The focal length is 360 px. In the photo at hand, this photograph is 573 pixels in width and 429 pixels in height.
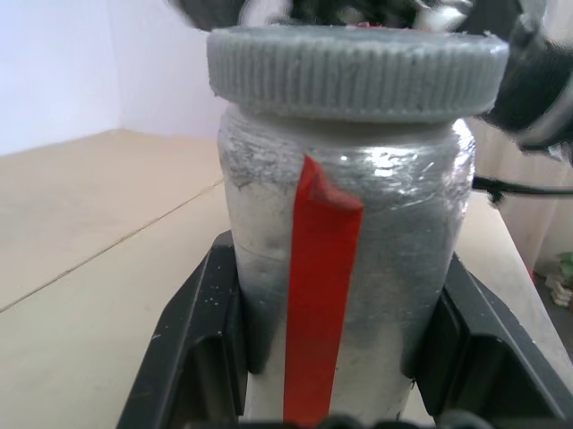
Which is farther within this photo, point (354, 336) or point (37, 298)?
point (37, 298)

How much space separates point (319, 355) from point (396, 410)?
3.1cm

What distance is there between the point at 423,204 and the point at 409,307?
0.019 metres

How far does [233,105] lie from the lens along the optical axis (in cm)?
6.2

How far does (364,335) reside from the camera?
2.44 inches

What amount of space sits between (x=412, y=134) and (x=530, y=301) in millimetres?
308

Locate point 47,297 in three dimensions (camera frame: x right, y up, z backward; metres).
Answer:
(-0.186, -0.064, -0.267)

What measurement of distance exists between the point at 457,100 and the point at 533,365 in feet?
0.146

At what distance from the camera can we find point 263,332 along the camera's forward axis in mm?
67

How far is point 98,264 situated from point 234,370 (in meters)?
0.294

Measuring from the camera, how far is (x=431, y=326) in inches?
2.68

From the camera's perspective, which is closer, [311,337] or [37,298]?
[311,337]

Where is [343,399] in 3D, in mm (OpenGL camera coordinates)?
(11, -37, -70)

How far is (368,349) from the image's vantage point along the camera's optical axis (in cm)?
6.4

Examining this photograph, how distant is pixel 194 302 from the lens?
6.4 centimetres

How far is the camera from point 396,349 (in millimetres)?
65

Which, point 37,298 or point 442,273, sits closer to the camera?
point 442,273

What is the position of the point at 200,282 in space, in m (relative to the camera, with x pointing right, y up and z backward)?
(-0.017, -0.013, -0.068)

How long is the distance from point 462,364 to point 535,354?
0.012m

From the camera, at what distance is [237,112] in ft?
0.197

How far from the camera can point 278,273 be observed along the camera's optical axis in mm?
60
